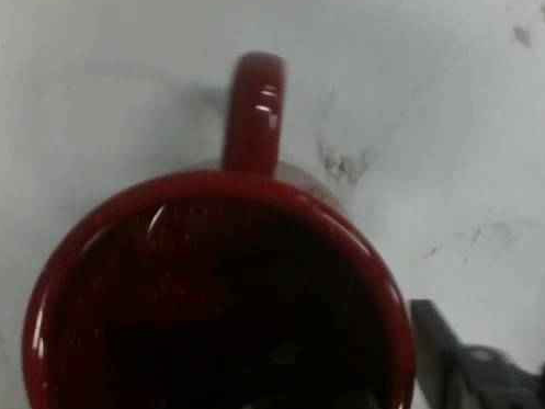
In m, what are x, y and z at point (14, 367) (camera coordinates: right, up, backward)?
(-0.101, -0.064, -0.260)

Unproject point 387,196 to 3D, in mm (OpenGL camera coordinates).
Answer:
(42, 3, -241)

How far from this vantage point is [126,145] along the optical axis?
0.795 feet

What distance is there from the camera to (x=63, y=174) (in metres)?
0.245

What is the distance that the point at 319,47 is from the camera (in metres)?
0.233

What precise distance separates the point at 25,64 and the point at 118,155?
4.5 centimetres

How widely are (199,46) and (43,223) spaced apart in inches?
3.47

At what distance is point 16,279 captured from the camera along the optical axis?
253 mm

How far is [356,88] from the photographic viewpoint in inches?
9.24

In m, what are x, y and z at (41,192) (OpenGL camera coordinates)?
(-0.086, 0.004, -0.246)

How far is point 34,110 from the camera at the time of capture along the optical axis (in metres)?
0.241

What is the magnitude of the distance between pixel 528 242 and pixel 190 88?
5.26 inches

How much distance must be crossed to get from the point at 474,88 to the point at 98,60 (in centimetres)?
13.2

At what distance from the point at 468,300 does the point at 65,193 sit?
6.10 inches

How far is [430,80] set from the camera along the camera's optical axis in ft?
0.765

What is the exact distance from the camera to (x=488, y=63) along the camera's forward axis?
0.231m

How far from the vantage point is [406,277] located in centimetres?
24.7

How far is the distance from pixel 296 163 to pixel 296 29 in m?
0.047
